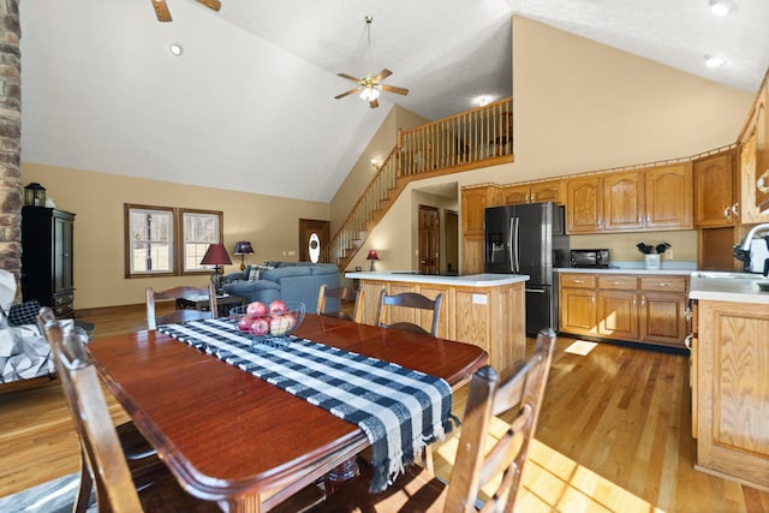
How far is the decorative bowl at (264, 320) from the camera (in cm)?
137.2
